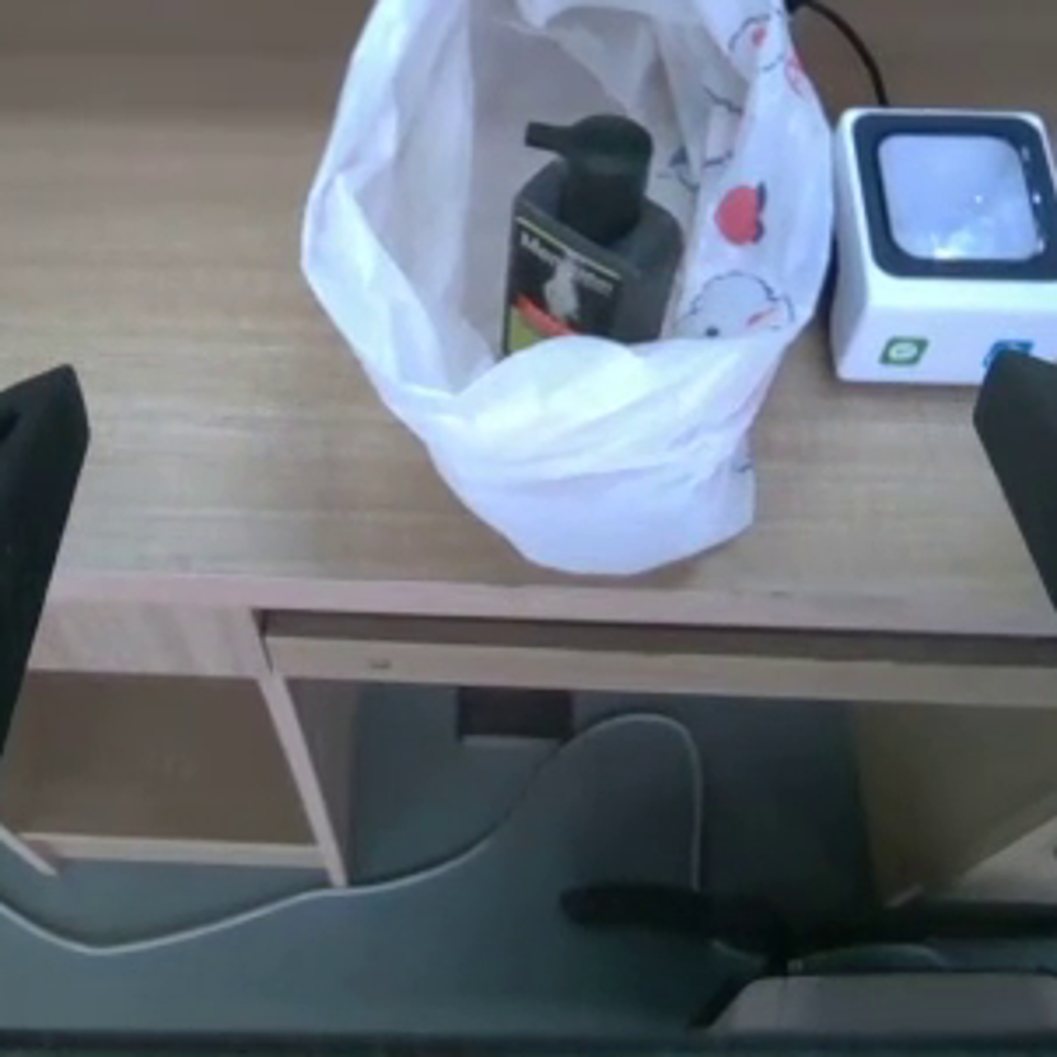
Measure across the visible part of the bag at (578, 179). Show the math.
Physical size ≈ 20.9 cm
Endpoints: (339, 109), (826, 252)
Size in pixels = sqrt((826 - 339)^2 + (252 - 109)^2) = 508 px
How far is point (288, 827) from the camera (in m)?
0.977
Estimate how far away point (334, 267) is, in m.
0.404
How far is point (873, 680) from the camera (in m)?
0.548
